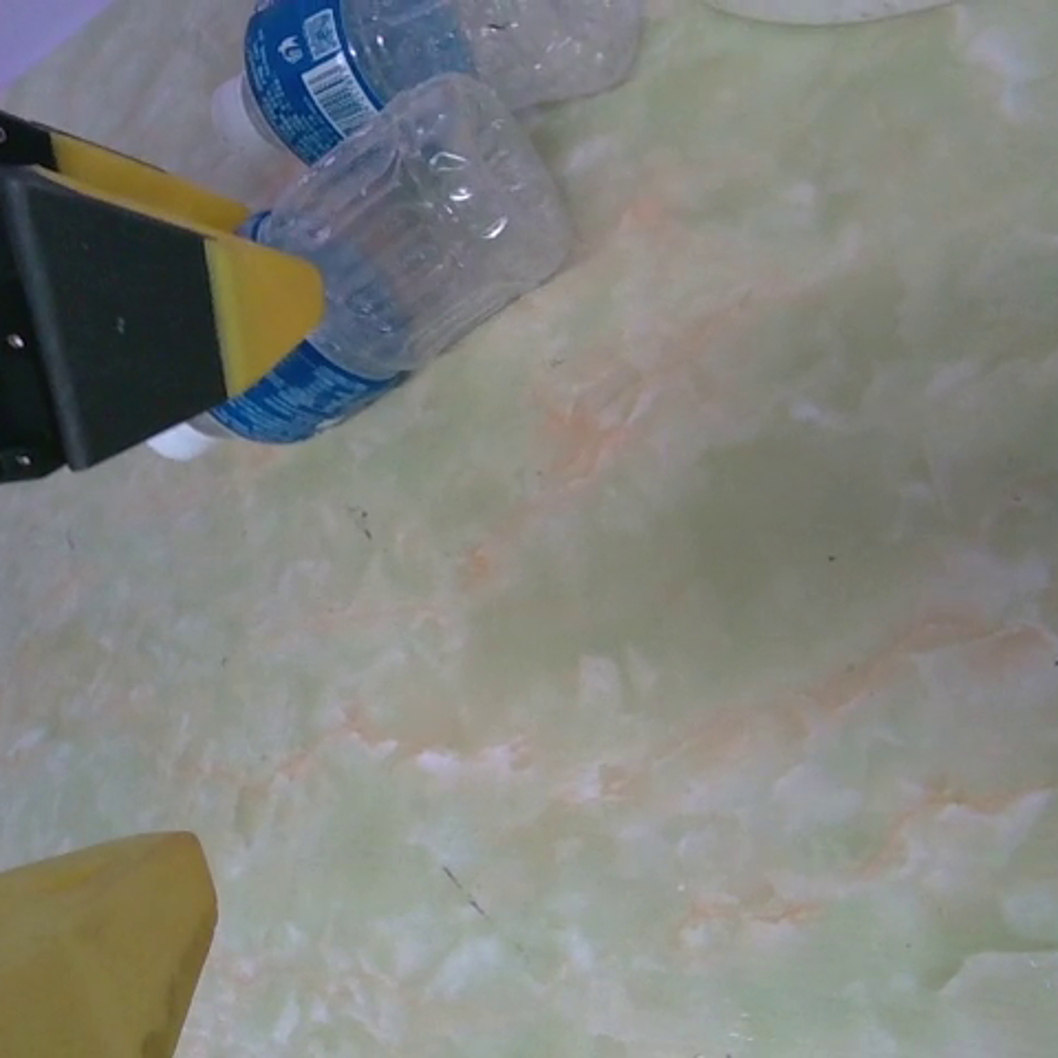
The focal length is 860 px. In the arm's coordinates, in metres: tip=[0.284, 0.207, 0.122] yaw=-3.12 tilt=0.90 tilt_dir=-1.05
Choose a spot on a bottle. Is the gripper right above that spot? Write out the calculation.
Bottle: at (430, 221)
Spot straight below the gripper: (904, 835)
Gap right in the image ≈ -0.092 m
Gap up in the image ≈ 0.159 m
Image right, in the arm's axes = (cos(yaw), sin(yaw)) = (cos(-3.12), sin(-3.12)) = (-1.000, -0.022)
Image up, in the arm's axes = (-sin(yaw), cos(yaw)) = (0.022, -1.000)
Move = gap right × image right + gap up × image up = -0.092 × (-1.000, -0.022) + 0.159 × (0.022, -1.000) = (0.095, -0.157) m
New position = tip + move = (0.284, 0.207) + (0.095, -0.157) = (0.379, 0.050) m
Distance to move = √(0.095² + (-0.157)²) = 0.184 m
Lined up (within 0.02 m)? 0.184 ≥ 0.02, so no
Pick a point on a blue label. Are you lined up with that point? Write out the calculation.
Blue label: at (314, 98)
Spot straight below the gripper: (904, 835)
Gap right in the image ≈ -0.142 m
Gap up in the image ≈ 0.225 m
Image right, in the arm's axes = (cos(yaw), sin(yaw)) = (cos(-3.12), sin(-3.12)) = (-1.000, -0.022)
Image up, in the arm's axes = (-sin(yaw), cos(yaw)) = (0.022, -1.000)
Move = gap right × image right + gap up × image up = -0.142 × (-1.000, -0.022) + 0.225 × (0.022, -1.000) = (0.147, -0.222) m
New position = tip + move = (0.284, 0.207) + (0.147, -0.222) = (0.431, -0.015) m
Distance to move = √(0.147² + (-0.222)²) = 0.266 m
Lined up (within 0.02 m)? 0.266 ≥ 0.02, so no
